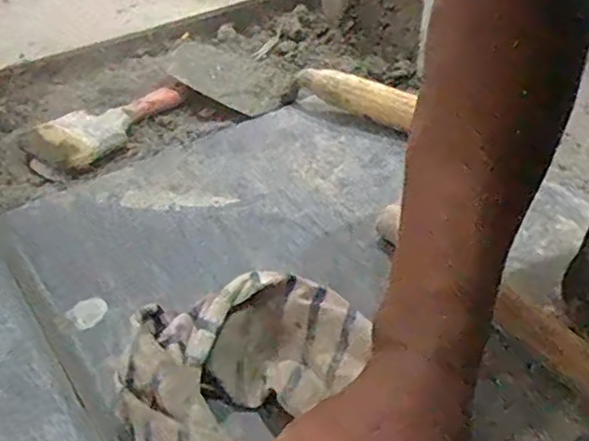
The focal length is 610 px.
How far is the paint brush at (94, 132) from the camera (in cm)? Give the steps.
Edge pixels: (27, 151), (183, 91)
True span across the line of sight ≈ 16.2 cm
Span in the image = √((183 − 27)² + (151 − 91)²) = 167 px
Depth = focal length × true span / span in the image = 610 × 16.2 / 167 = 59.2 cm
